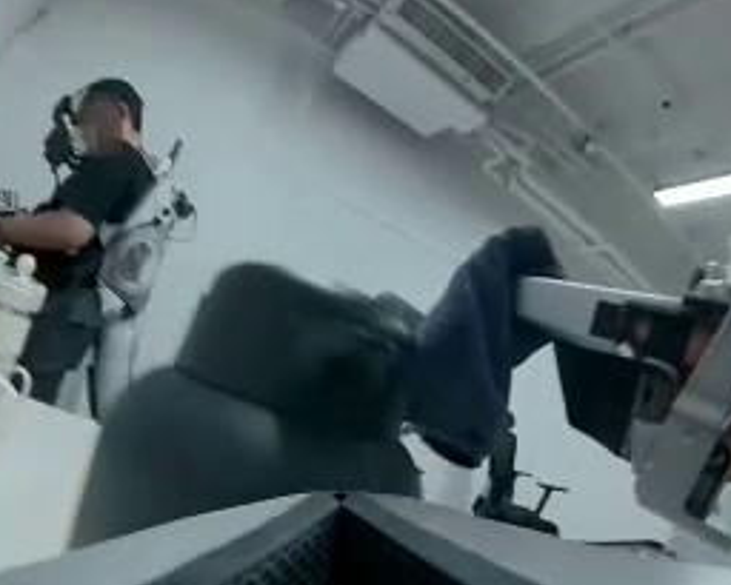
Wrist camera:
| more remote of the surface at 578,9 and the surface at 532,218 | The surface at 532,218 |
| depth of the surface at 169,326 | 2.33 metres |
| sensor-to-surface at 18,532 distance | 0.26 metres |
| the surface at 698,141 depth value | 2.97 metres |
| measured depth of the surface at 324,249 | 2.89 metres |
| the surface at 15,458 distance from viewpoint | 0.37 metres |
